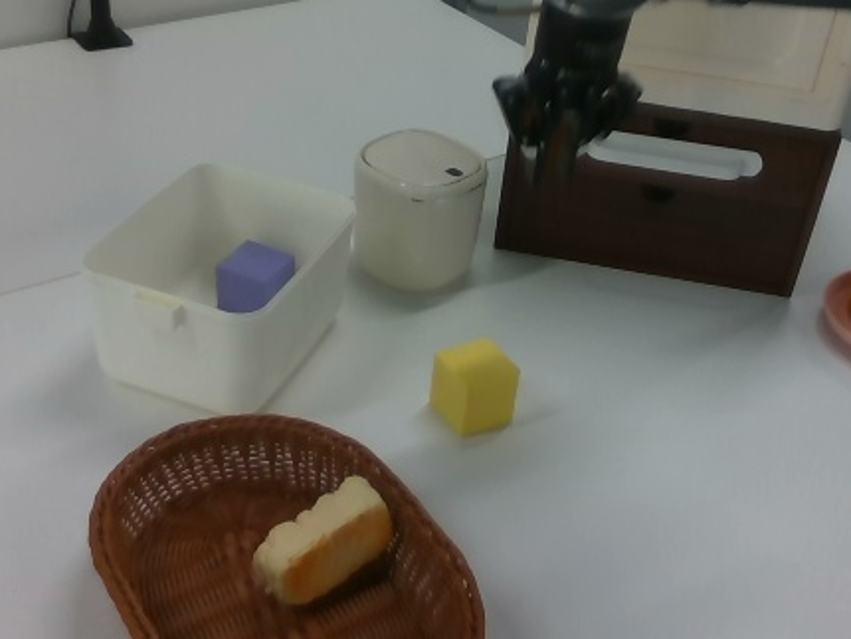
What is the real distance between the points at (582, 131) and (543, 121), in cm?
4.3
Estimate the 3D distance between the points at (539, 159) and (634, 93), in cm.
9.8
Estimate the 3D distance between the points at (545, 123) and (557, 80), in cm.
4.0
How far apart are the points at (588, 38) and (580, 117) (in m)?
0.100
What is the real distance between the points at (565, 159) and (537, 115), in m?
0.066
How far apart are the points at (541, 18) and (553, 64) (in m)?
0.038
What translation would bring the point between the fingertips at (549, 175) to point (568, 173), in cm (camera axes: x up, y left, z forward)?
0.1, -1.7, -0.5
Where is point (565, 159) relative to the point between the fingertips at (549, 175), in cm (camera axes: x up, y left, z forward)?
1.4, -1.4, 0.0
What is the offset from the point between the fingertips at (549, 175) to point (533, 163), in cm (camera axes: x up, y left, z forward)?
0.8, 1.6, -2.3
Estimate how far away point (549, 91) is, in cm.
101.0
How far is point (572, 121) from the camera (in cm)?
106.4
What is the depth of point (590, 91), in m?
1.013
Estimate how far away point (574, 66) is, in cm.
97.3
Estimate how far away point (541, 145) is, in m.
1.043
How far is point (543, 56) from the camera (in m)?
0.985
